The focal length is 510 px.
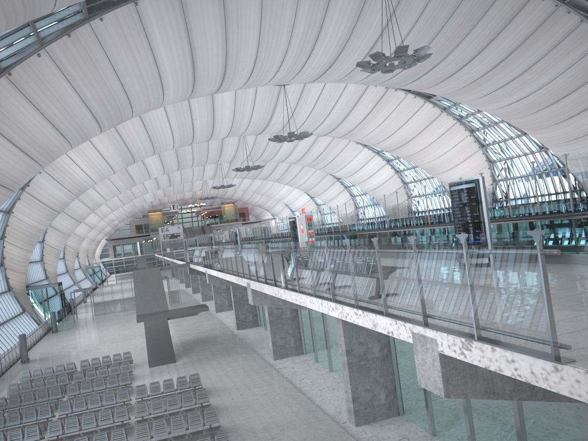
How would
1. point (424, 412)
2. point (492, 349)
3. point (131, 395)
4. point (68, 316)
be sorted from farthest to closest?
1. point (68, 316)
2. point (131, 395)
3. point (424, 412)
4. point (492, 349)

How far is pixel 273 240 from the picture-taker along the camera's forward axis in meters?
30.5

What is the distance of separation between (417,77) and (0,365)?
3381 cm

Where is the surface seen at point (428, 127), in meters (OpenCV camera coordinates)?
(14.07, -9.75, 53.22)

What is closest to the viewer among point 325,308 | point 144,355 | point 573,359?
point 573,359

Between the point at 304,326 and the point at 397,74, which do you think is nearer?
the point at 304,326

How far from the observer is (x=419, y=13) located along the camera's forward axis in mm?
30820

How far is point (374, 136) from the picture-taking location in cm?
5579

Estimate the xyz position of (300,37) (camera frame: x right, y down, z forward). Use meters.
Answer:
(0.39, -10.94, 30.37)

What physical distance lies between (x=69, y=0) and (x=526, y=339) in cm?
1690

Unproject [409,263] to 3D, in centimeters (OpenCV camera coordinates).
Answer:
(137, 51, 606)

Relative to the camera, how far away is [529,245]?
13.7ft

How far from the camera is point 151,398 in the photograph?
2006 cm

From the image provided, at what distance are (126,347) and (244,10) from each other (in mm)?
22339

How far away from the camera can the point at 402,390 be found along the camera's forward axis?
634 inches

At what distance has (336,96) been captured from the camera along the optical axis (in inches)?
1913

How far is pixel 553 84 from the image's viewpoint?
1454 inches

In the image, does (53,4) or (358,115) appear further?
(358,115)

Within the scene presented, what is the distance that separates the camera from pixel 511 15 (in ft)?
105

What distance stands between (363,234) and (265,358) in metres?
11.1

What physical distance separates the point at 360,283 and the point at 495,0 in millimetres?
29455

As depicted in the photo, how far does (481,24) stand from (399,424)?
86.9ft

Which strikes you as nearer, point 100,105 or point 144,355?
point 100,105
